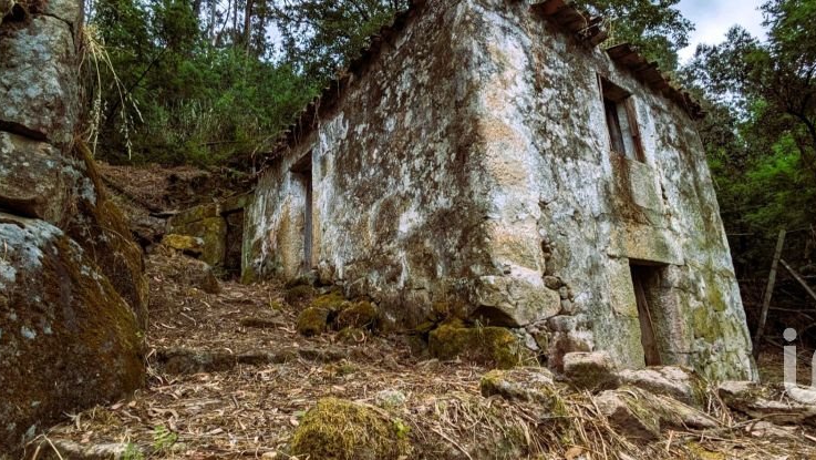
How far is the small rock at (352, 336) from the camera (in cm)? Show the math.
Edges: (335, 335), (367, 335)
True size ≈ 28.5 cm
Apparent size = 367 - 335 = 32 px
Focal length ≈ 490 px
Depth = focal length × true size / apparent size = 490 × 28.5 / 32 = 436.4 cm
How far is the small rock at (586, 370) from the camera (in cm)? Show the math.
Edges: (562, 370), (617, 370)
True size ≈ 31.4 cm
Apparent size = 617 - 562 = 55 px
Depth = focal length × true size / apparent size = 490 × 31.4 / 55 = 279.7 cm
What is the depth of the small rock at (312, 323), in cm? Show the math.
Edges: (296, 321), (328, 321)
True size ≈ 29.6 cm
Apparent size = 328 - 296 = 32 px
Depth = focal length × true size / apparent size = 490 × 29.6 / 32 = 453.2 cm
